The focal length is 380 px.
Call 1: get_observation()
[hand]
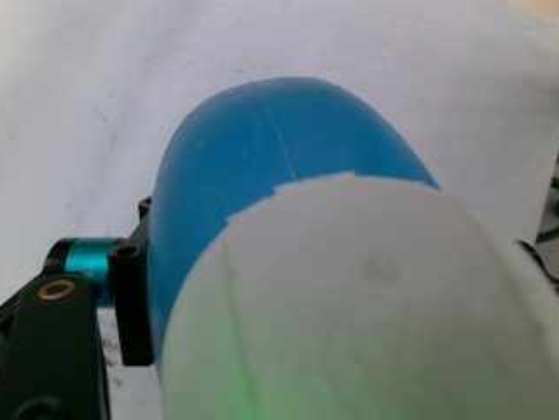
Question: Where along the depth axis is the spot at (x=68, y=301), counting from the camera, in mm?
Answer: I'd say 77 mm.

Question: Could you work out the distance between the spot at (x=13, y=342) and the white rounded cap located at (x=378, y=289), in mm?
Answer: Approximately 66 mm.

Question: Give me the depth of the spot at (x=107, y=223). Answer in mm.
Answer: The spot at (x=107, y=223) sits about 265 mm away.

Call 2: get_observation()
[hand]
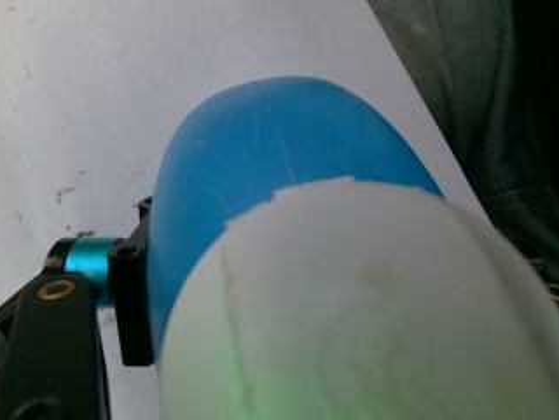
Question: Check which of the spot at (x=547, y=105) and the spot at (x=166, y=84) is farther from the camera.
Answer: Probably the spot at (x=547, y=105).

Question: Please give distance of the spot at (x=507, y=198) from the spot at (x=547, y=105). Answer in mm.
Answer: roughly 79 mm

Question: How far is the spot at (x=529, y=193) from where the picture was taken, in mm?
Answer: I'd say 327 mm.

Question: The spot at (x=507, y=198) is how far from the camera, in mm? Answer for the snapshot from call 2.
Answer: Approximately 337 mm.

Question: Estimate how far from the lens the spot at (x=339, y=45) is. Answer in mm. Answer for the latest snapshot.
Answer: The spot at (x=339, y=45) sits about 259 mm away.

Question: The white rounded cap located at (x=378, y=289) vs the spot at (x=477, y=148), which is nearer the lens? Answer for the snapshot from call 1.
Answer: The white rounded cap located at (x=378, y=289) sits closer.

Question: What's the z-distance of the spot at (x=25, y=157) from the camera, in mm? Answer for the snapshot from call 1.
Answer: It's roughly 274 mm from the lens.

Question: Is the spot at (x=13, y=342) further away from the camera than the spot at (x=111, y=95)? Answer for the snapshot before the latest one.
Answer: no

